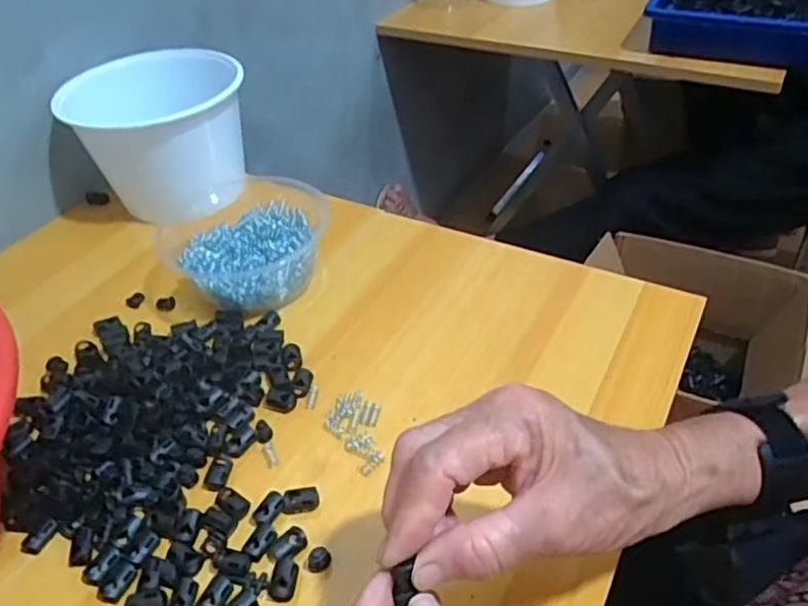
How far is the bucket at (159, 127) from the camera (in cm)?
61.3
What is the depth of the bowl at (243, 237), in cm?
54.0
